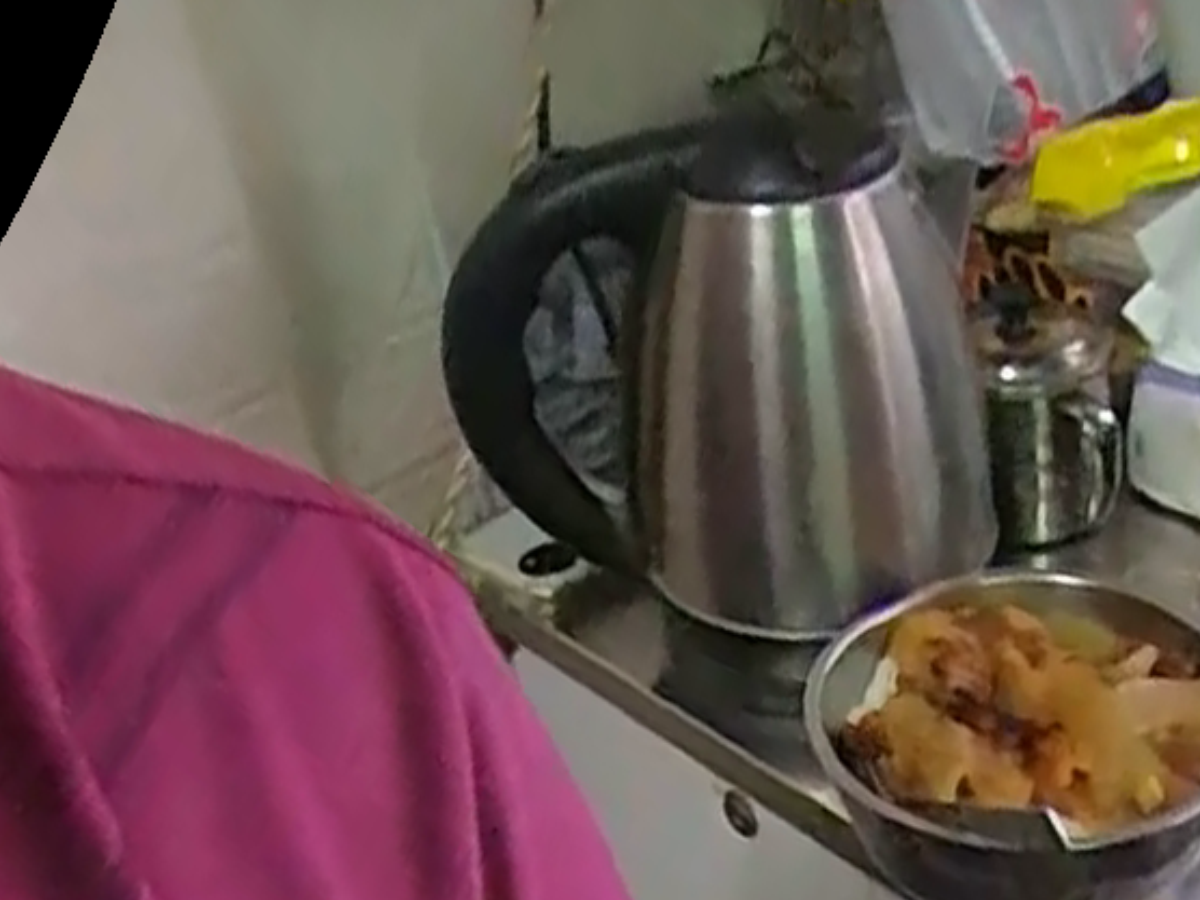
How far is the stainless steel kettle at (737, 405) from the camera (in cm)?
64.6
